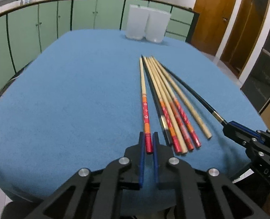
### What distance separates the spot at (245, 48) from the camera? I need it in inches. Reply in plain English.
From the viewpoint of this photo, the spot at (245, 48) is 75.5 in away.

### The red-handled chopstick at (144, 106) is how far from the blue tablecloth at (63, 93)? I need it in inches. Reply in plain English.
The estimated distance from the red-handled chopstick at (144, 106) to the blue tablecloth at (63, 93) is 5.0 in.

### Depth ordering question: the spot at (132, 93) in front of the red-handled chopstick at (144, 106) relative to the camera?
no

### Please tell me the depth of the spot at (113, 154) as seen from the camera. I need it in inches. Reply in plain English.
The camera depth at the spot at (113, 154) is 5.1 in.

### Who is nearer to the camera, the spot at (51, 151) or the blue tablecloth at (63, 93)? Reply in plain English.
Depth-wise, of the spot at (51, 151) and the blue tablecloth at (63, 93), the nearer is the spot at (51, 151).

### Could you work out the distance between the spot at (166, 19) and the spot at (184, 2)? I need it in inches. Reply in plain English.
The estimated distance from the spot at (184, 2) to the spot at (166, 19) is 92.3 in.

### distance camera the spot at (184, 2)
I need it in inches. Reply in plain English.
The camera's distance to the spot at (184, 2) comes out to 67.6 in.

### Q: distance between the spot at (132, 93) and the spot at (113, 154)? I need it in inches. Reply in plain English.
Measured point to point, the spot at (132, 93) and the spot at (113, 154) are 4.1 in apart.

